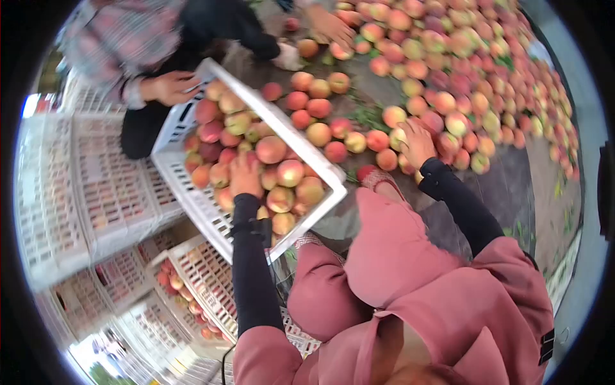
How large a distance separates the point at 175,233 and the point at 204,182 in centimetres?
55.4

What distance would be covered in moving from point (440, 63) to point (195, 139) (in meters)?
0.81

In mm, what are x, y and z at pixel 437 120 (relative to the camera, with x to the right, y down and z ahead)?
(353, -200, 455)

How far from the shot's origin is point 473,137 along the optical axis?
1.535ft

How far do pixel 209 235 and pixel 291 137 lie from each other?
1.072 ft

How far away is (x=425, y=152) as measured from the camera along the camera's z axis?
0.40 metres

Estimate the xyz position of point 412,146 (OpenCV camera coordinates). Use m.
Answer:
(0.240, -0.107, 0.424)

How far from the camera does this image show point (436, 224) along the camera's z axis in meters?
0.60

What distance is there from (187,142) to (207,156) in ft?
0.31

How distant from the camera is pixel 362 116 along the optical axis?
1.989ft

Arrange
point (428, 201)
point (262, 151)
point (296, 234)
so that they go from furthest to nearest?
1. point (428, 201)
2. point (262, 151)
3. point (296, 234)

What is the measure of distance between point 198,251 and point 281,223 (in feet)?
1.47

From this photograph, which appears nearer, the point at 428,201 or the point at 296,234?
the point at 296,234

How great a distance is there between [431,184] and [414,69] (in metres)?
0.36

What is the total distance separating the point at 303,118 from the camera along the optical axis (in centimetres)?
60.1

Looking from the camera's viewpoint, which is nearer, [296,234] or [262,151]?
[296,234]

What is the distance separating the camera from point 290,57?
581 millimetres

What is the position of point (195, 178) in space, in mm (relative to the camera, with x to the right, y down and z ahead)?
(-378, -39, 546)

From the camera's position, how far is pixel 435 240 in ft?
2.00

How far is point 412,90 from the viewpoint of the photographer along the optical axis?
510 mm

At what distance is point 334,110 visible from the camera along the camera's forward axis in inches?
24.51

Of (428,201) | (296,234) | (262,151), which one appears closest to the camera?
(296,234)
